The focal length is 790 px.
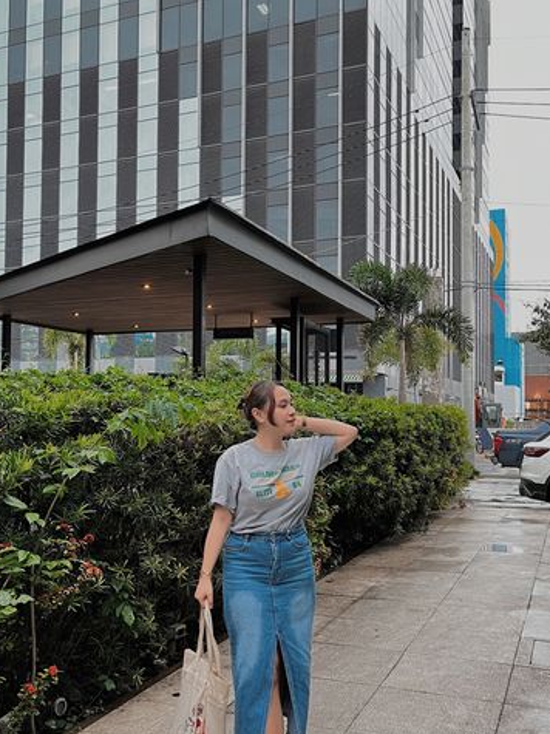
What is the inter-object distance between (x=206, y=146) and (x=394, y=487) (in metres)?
35.9

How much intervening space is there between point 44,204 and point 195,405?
4394 cm

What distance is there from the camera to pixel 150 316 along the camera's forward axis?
19.7 meters

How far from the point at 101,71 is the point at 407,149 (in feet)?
59.2

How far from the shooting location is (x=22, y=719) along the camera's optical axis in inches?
140

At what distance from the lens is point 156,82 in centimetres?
4441

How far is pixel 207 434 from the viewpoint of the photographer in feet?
17.1

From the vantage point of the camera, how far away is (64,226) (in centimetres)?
4540

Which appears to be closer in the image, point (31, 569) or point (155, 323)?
point (31, 569)

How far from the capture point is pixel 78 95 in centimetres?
4626

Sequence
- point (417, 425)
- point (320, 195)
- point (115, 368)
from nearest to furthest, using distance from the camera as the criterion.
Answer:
1. point (115, 368)
2. point (417, 425)
3. point (320, 195)

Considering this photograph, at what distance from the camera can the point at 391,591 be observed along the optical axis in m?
7.06

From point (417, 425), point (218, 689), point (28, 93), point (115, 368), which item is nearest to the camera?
point (218, 689)

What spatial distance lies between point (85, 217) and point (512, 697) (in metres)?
43.4

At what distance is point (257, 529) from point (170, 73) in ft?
146

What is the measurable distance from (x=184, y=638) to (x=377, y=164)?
36314 millimetres

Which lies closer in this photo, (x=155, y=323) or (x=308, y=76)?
(x=155, y=323)

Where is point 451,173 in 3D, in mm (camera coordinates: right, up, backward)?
(13410, 14627, -60680)

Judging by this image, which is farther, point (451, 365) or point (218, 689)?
point (451, 365)

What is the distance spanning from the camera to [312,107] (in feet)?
130

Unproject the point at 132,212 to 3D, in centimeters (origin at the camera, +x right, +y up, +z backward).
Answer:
(-781, 843, -4358)

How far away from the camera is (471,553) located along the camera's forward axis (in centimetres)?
908

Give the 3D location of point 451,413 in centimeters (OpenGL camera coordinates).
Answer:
(317, -83, -1425)
